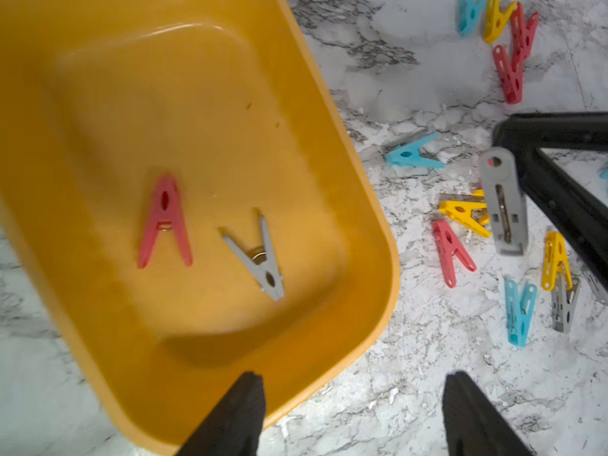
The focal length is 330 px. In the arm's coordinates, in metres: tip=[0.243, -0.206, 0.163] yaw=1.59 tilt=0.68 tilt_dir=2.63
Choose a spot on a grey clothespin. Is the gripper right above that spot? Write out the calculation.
Grey clothespin: pixel (502, 201)
Where the gripper would land: (267, 299)
Offset right in the image ~ 0.074 m
Offset up in the image ~ 0.054 m
Image right, in the arm's axes = (cos(yaw), sin(yaw)) = (cos(1.59), sin(1.59)) = (-0.019, 1.000)
Image up, in the arm's axes = (-sin(yaw), cos(yaw)) = (-1.000, -0.019)
Move = offset right * image right + offset up * image up = 0.074 * (-0.019, 1.000) + 0.054 * (-1.000, -0.019) = (-0.055, 0.073) m
New position = tip + move = (0.243, -0.206) + (-0.055, 0.073) = (0.188, -0.133) m
Distance to move = sqrt((-0.055)**2 + 0.073**2) = 0.091 m
Lined up (within 0.02 m)? 0.091 >= 0.02, so no
